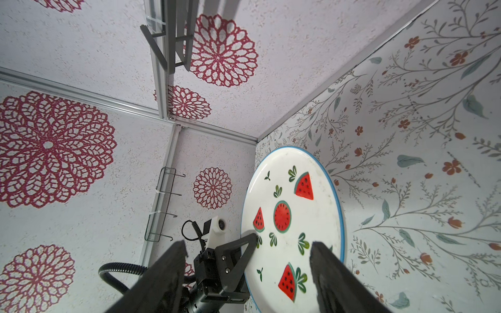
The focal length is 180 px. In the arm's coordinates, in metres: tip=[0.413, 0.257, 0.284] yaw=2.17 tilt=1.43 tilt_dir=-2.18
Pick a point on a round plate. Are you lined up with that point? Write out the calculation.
Round plate: at (293, 213)
Going straight down, the gripper lands at: (499, 276)
Gap right in the picture ≈ -0.090 m
Gap up in the picture ≈ 0.072 m
Picture right, in the arm's axes = (cos(yaw), sin(yaw)) = (cos(2.17), sin(2.17)) = (-0.564, 0.826)
Picture up, in the arm's axes = (-sin(yaw), cos(yaw)) = (-0.826, -0.564)
Move = gap right × picture right + gap up × picture up = -0.090 × (-0.564, 0.826) + 0.072 × (-0.826, -0.564) = (-0.009, -0.115) m
New position = tip + move = (0.413, 0.257) + (-0.009, -0.115) = (0.404, 0.142) m
Length of the move = √((-0.009)² + (-0.115)²) = 0.115 m
Lined up (within 0.02 m)? 0.115 ≥ 0.02, so no
